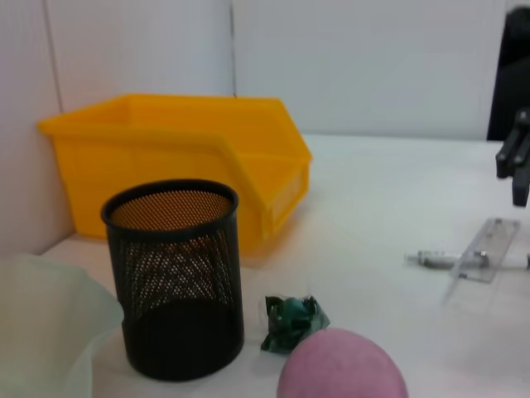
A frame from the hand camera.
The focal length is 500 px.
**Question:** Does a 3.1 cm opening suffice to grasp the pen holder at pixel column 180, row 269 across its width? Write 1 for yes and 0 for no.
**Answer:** 0

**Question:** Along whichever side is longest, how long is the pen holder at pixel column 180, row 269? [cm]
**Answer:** 12.8 cm

